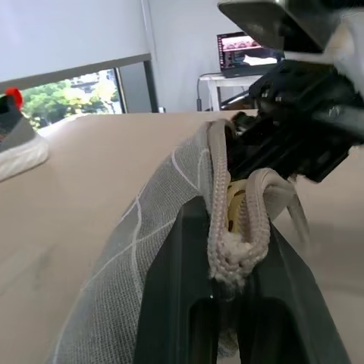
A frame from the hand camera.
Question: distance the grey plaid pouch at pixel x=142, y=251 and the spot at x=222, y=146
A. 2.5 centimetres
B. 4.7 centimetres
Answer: B

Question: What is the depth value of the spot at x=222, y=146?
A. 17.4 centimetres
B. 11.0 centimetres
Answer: B

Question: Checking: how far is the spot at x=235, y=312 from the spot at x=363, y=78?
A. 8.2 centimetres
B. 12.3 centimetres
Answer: B

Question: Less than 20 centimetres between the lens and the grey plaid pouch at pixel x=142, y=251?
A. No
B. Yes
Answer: B

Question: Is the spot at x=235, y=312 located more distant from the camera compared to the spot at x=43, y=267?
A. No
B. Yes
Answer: A

